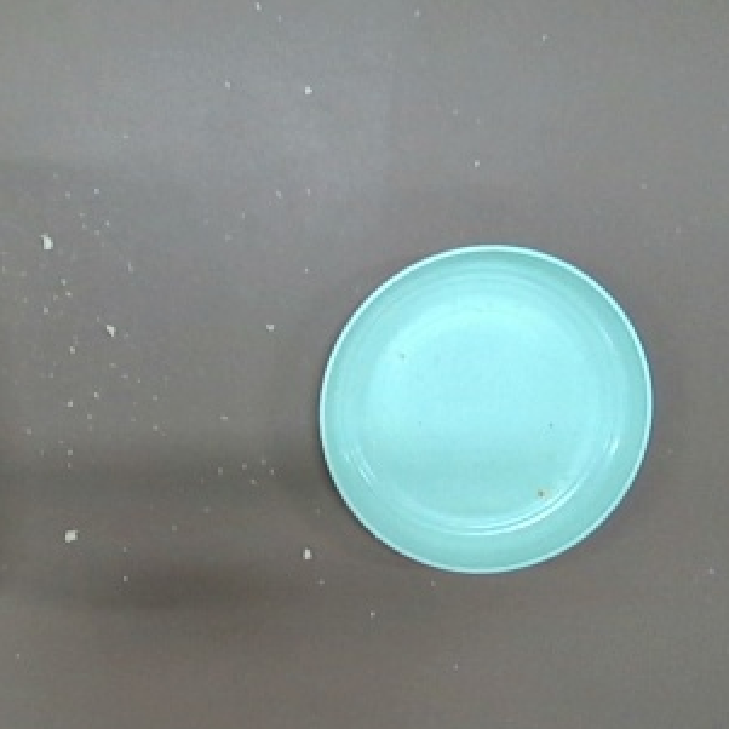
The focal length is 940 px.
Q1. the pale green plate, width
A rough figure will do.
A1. To fit around the pale green plate, the fingers should spread 20 centimetres.

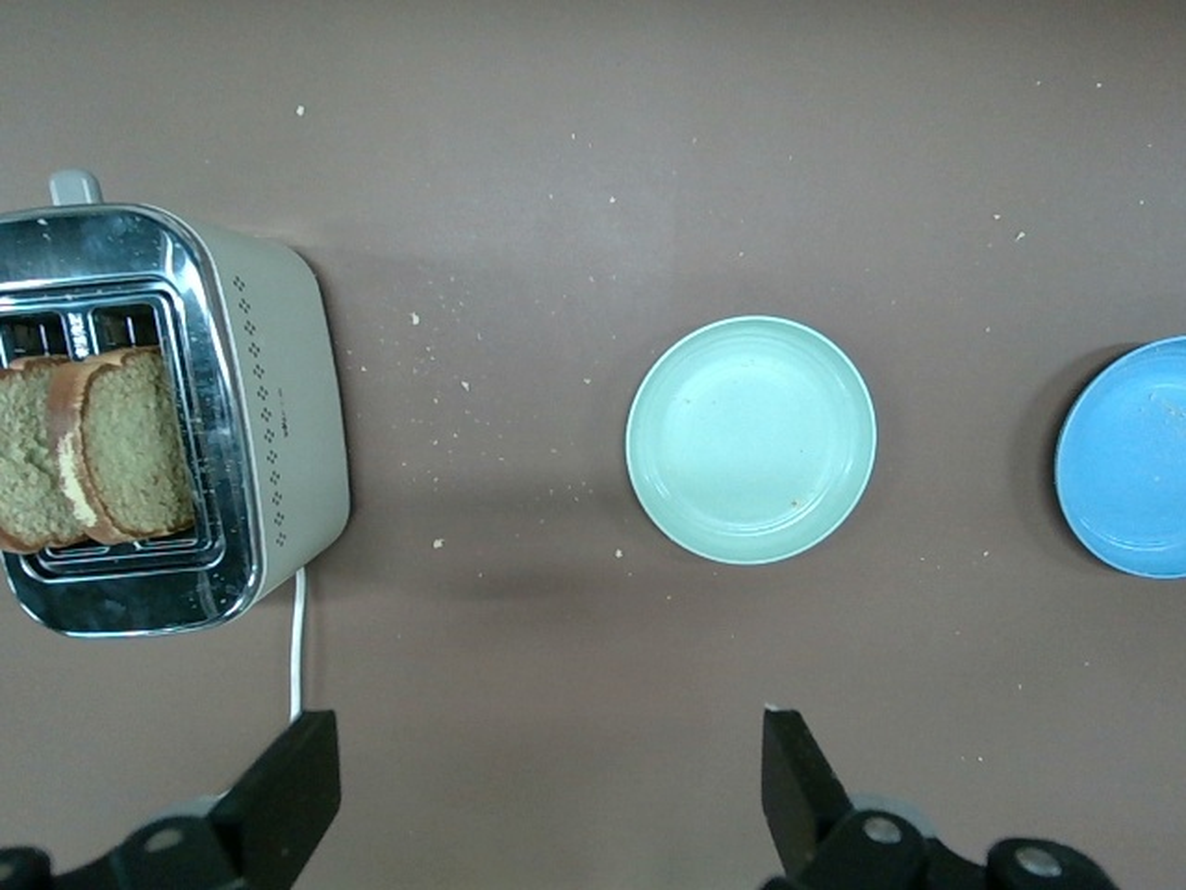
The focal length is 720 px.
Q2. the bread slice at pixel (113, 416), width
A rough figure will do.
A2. To fit around the bread slice at pixel (113, 416), the fingers should spread 7 centimetres.

